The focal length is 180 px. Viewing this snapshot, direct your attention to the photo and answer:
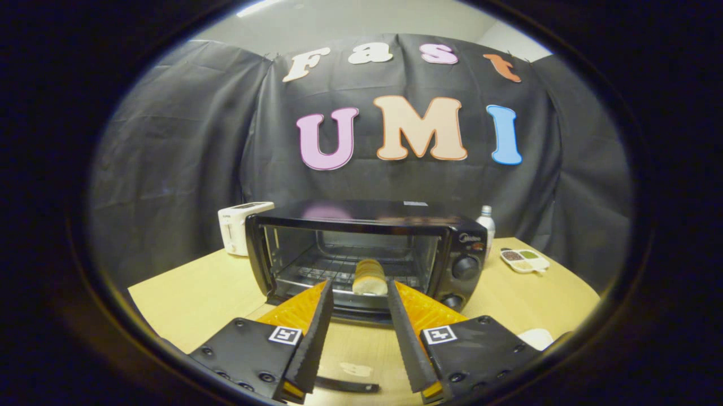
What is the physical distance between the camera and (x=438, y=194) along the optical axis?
660mm

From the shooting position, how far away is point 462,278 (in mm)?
200

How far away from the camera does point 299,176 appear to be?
30.85 inches

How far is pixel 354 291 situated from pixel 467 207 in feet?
1.95

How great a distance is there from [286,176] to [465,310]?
877 millimetres

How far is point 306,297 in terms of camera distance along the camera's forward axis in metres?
0.11

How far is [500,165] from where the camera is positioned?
57.4 cm

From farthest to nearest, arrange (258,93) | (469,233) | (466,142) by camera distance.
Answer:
(258,93) > (466,142) > (469,233)

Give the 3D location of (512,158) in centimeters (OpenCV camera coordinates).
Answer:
(59.8, -24.4, 54.8)

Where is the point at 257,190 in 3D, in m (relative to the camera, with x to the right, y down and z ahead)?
(-0.564, -0.118, 0.837)

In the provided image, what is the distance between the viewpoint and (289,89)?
71.2 centimetres

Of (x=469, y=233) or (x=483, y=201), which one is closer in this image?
(x=469, y=233)

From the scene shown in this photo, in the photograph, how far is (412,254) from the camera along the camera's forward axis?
1.382ft

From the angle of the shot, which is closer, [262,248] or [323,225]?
[323,225]

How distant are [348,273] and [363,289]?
0.11 meters

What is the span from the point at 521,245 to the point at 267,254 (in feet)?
2.75

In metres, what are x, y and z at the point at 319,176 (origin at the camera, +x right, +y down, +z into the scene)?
(-0.199, -0.166, 0.758)

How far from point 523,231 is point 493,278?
1.518 feet

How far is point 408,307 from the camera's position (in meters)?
0.10

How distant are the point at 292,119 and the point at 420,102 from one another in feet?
1.92

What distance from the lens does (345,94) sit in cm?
65.5

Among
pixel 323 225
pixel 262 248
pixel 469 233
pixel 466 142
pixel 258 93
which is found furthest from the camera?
pixel 258 93

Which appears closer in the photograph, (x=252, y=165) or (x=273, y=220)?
(x=273, y=220)
